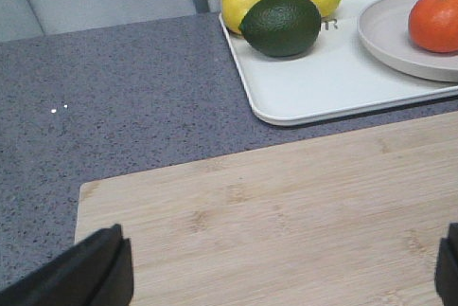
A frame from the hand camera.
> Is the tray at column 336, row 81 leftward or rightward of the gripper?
Right
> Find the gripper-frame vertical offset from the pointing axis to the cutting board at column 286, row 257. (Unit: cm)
Down: 9cm
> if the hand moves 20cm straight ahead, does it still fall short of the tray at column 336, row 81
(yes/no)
Yes
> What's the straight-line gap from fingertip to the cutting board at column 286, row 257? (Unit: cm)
Roughly 17cm
